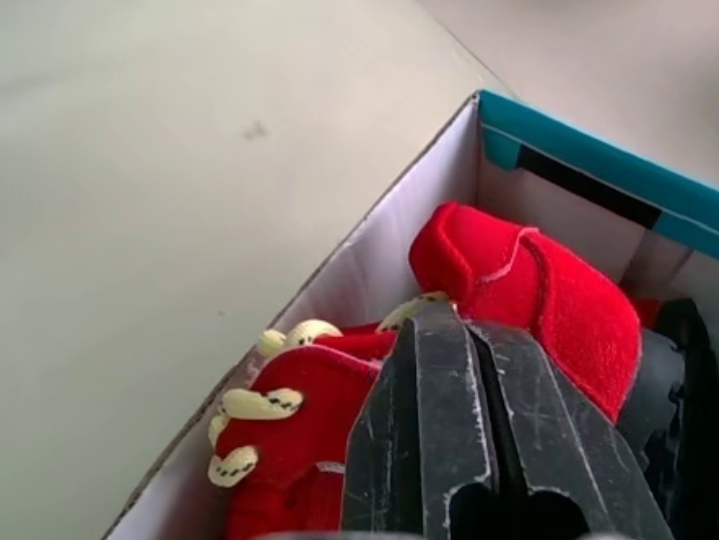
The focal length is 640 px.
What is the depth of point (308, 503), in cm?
13.5
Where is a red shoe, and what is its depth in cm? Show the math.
Pixel: (527, 285)
Opposite edges: (427, 223), (635, 365)
Size in pixels = √((635 - 427)² + (365 - 223)²) = 252 px
Real size ≈ 5.5 cm
Depth = focal length · real size / size in pixels = 640 · 5.5 / 252 = 14.0 cm
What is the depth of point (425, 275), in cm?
14.5
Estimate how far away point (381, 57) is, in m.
0.31
